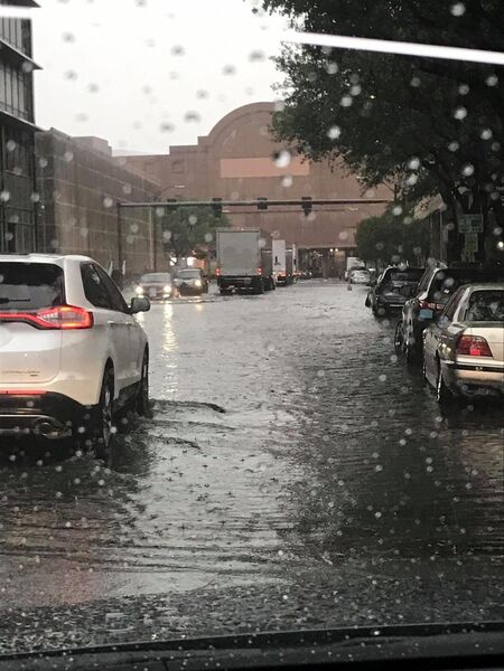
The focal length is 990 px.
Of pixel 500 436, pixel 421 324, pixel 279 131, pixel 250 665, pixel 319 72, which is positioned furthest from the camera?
pixel 279 131

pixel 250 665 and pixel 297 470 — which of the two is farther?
pixel 297 470

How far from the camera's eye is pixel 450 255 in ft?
124

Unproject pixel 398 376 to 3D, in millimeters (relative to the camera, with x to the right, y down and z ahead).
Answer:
(2264, 633, 15367)

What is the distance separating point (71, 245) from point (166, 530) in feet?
207

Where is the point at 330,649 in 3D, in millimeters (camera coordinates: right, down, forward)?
(225, 896, 2828)

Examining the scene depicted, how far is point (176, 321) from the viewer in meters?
30.6

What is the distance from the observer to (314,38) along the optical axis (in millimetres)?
18562

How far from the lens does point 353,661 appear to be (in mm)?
2719

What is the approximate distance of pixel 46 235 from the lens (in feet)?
208

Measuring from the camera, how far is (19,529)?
623cm

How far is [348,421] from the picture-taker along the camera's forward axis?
11.0 meters

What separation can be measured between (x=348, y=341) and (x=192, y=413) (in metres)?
11.6

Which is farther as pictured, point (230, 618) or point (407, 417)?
point (407, 417)

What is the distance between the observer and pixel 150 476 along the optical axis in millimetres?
7930

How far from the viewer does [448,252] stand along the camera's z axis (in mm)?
39812

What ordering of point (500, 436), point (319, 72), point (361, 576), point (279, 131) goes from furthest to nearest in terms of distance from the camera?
point (279, 131) → point (319, 72) → point (500, 436) → point (361, 576)

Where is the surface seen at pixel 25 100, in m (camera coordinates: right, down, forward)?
(-13.23, -13.75, 57.88)

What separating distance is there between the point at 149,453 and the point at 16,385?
1510mm

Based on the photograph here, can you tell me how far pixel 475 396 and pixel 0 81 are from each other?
47274 millimetres

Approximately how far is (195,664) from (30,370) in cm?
554

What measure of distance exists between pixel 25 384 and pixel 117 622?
159 inches
